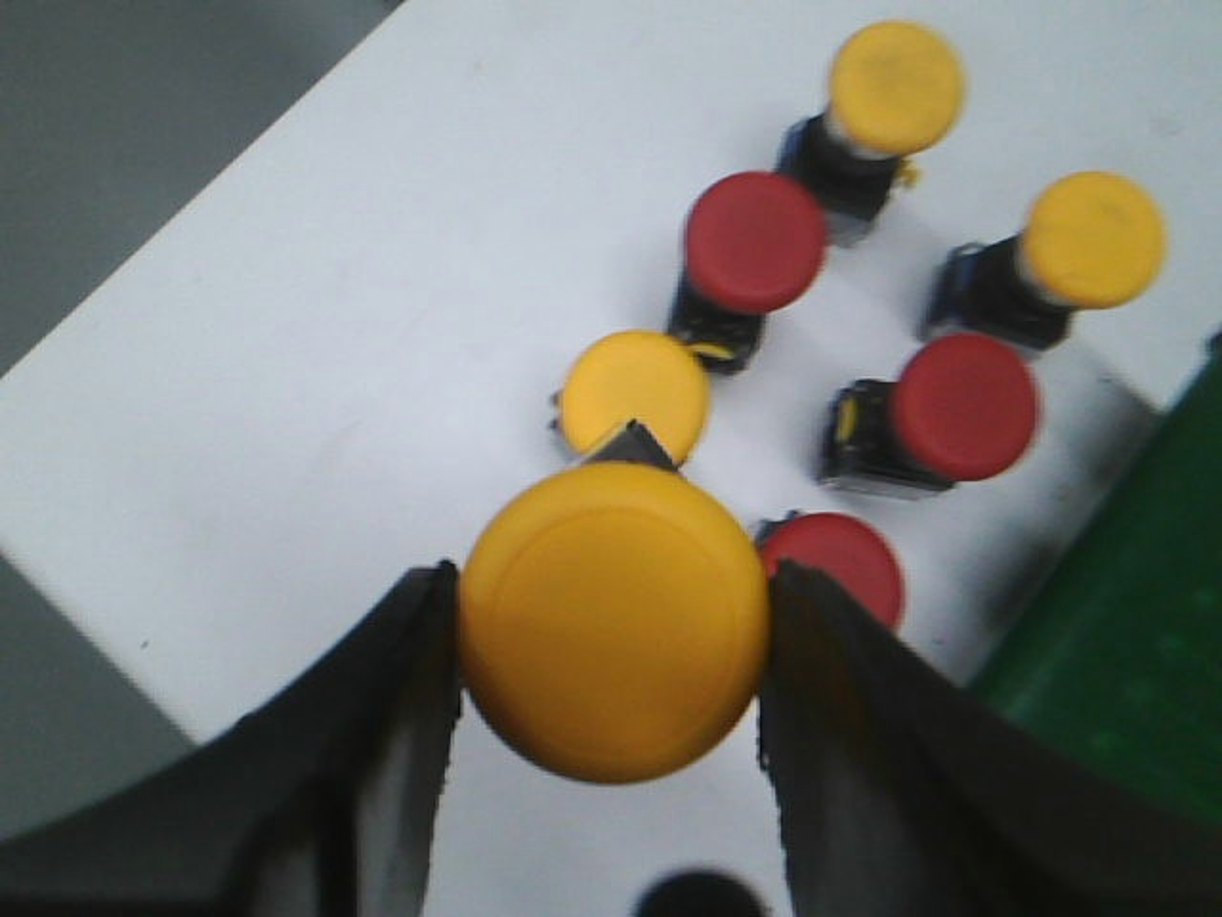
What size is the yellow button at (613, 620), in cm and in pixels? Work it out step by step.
Physical size ≈ 3.9 cm
Edges: (613, 463), (613, 782)
Size in the image = 782 - 463 = 319 px
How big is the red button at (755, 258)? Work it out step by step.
Physical size ≈ 3.8 cm
Edges: (755, 172), (755, 312)
Size in the image = 312 - 172 = 140 px
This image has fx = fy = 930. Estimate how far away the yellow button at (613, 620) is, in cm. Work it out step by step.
Distance from the camera = focal length × physical size / size in the image = 930 × 3.9 / 319 = 11.4 cm
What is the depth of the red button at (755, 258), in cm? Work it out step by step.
Distance from the camera = focal length × physical size / size in the image = 930 × 3.8 / 140 = 25.2 cm
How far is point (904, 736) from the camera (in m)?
0.08
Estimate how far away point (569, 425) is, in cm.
23.5
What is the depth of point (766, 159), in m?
0.33
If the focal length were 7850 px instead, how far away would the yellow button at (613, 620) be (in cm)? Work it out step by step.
Distance from the camera = focal length × physical size / size in the image = 7850 × 3.9 / 319 = 96.0 cm
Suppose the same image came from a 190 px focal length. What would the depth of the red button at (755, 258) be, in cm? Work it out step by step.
Distance from the camera = focal length × physical size / size in the image = 190 × 3.8 / 140 = 5.2 cm
